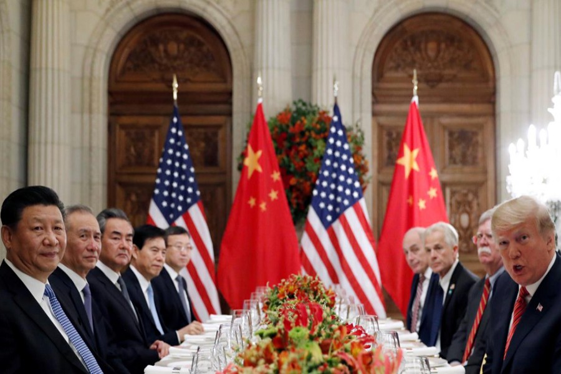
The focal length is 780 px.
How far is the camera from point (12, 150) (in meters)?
8.81

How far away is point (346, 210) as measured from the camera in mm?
8336

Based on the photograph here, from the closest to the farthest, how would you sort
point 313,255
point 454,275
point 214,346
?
1. point 214,346
2. point 454,275
3. point 313,255

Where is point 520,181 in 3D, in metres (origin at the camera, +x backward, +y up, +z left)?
(-6.61, 0.04, -2.03)

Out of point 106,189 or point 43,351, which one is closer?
point 43,351

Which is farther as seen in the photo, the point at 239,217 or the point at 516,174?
the point at 239,217

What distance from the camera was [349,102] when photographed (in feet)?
29.9

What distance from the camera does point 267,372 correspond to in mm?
1930

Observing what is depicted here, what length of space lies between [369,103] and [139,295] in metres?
4.65

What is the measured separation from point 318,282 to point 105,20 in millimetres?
5193

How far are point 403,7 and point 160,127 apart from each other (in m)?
3.30

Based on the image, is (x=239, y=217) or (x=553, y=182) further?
(x=239, y=217)

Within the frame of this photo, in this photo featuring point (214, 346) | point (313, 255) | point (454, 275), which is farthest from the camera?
point (313, 255)

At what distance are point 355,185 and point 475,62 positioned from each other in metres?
2.50

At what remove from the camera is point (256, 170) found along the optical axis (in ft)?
27.7

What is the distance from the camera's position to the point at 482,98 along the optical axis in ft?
31.5

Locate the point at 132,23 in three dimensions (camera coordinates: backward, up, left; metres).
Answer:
(-9.58, 2.00, 1.82)

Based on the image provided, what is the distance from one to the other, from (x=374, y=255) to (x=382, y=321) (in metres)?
1.70

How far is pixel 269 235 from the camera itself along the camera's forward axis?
8.38 meters

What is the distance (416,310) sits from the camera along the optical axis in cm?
654

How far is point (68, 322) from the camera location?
332 centimetres

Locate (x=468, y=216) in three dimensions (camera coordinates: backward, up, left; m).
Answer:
(-9.48, -0.36, -2.28)

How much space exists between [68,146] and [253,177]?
229 centimetres
